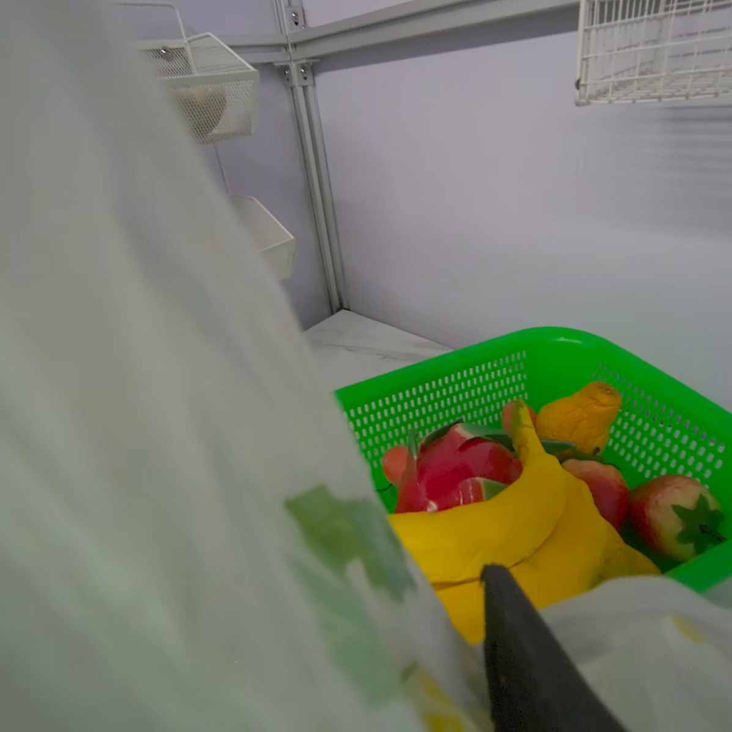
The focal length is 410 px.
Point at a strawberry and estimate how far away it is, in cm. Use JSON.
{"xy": [675, 512], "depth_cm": 30.0}
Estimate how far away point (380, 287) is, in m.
0.713
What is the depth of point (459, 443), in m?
0.326
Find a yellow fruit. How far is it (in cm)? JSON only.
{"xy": [577, 420], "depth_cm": 38.4}
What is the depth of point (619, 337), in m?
0.466
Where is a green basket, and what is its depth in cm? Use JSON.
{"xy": [675, 435], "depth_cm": 34.8}
